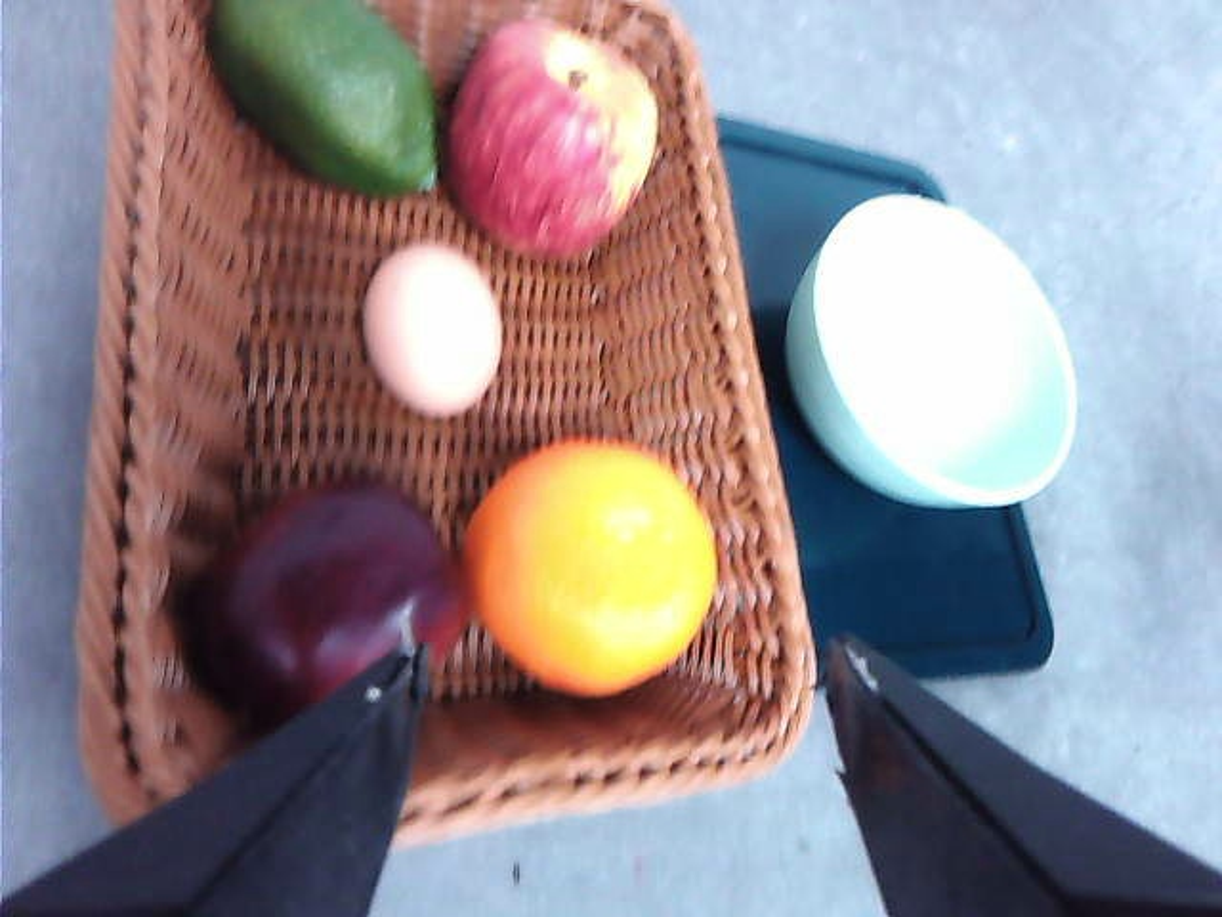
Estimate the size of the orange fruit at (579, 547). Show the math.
Actual size: about 7.4 cm
Edges: (522, 461), (661, 670)
Apparent size = sqrt((661 - 522)^2 + (670 - 461)^2) = 251 px
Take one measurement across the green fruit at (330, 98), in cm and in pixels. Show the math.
Actual size: about 6.3 cm
Edges: (233, 98), (432, 98)
Apparent size = 432 - 233 = 199 px
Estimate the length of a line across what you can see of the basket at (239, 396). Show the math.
Actual size: about 19.7 cm
Edges: (92, 421), (768, 421)
Apparent size = 768 - 92 = 676 px
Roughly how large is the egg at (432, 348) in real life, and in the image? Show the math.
Actual size: about 5.6 cm
Edges: (432, 245), (432, 415)
Apparent size = 415 - 245 = 170 px
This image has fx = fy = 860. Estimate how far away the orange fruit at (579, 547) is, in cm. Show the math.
Depth = focal length * actual size / apparent size = 860 * 7.4 / 251 = 25.4 cm
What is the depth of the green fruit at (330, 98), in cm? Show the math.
Depth = focal length * actual size / apparent size = 860 * 6.3 / 199 = 27.2 cm
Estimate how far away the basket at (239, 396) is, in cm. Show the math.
Depth = focal length * actual size / apparent size = 860 * 19.7 / 676 = 25.1 cm
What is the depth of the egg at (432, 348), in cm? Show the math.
Depth = focal length * actual size / apparent size = 860 * 5.6 / 170 = 28.3 cm
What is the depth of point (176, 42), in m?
0.255
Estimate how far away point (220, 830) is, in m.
0.079
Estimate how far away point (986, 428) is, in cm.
39.9
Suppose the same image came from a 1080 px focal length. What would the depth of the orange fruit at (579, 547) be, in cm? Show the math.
Depth = focal length * actual size / apparent size = 1080 * 7.4 / 251 = 31.8 cm
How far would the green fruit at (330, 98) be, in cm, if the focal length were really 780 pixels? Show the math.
Depth = focal length * actual size / apparent size = 780 * 6.3 / 199 = 24.7 cm
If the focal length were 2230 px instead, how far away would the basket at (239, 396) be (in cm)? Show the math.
Depth = focal length * actual size / apparent size = 2230 * 19.7 / 676 = 65.0 cm
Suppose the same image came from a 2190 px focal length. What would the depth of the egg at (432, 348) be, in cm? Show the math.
Depth = focal length * actual size / apparent size = 2190 * 5.6 / 170 = 72.1 cm
